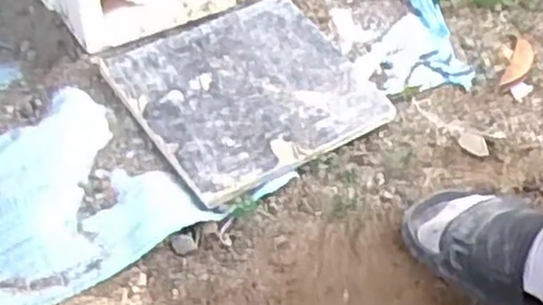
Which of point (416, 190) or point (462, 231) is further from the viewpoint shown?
point (416, 190)

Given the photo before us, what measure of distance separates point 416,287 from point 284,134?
8.55 inches

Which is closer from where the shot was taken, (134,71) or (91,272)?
(91,272)

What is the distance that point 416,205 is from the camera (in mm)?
760

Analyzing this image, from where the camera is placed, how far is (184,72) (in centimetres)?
86.7

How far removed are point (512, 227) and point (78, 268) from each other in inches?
15.77

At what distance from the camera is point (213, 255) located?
0.741 meters

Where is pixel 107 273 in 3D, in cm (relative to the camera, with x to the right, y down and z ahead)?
(-15.3, 11.2, 72.0)

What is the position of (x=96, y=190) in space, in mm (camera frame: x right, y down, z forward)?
(-175, 38, 777)

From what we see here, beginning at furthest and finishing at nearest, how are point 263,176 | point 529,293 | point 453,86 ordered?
point 453,86, point 263,176, point 529,293

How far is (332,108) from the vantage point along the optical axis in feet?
2.777

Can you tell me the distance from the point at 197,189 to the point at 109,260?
110mm

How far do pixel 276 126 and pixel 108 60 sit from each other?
205 mm

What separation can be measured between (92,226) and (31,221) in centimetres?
5.6

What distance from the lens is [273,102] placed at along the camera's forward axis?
84.5 centimetres

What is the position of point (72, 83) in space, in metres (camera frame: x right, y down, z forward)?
(-0.220, -0.076, 0.865)

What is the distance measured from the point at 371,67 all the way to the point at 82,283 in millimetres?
429

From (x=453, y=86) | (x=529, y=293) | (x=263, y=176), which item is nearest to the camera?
(x=529, y=293)

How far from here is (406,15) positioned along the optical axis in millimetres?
1004

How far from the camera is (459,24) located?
101.9 cm

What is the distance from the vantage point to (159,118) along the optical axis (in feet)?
2.701

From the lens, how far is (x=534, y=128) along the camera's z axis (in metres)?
0.881

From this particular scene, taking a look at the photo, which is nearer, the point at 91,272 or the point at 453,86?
the point at 91,272
